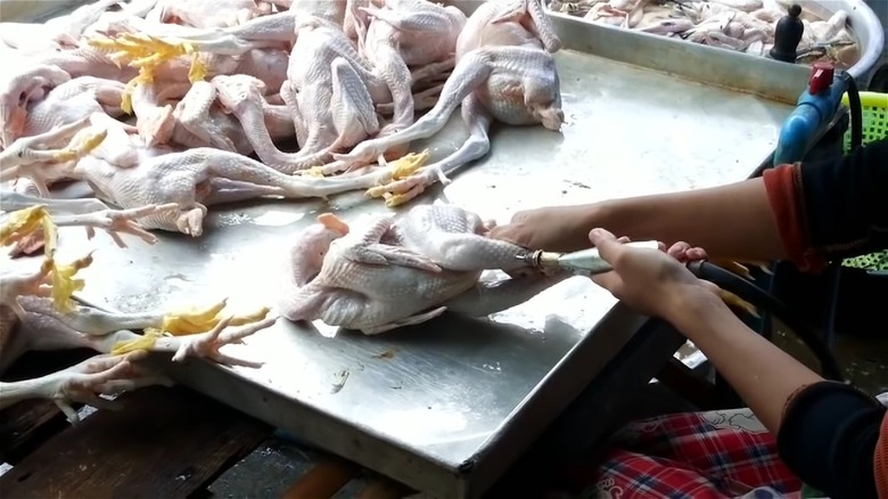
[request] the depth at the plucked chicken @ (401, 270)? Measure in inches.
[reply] About 48.6 inches.
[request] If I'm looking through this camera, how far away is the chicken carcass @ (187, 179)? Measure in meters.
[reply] It's about 1.387 meters away.
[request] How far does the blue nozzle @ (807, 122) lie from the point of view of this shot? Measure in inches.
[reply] It's 55.3 inches away.
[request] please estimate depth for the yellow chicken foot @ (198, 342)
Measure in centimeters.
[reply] The camera is 117.2 centimeters from the yellow chicken foot @ (198, 342).
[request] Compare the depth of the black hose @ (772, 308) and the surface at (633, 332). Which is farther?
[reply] That would be the surface at (633, 332).
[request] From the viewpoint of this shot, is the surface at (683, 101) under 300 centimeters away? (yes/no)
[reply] Yes.
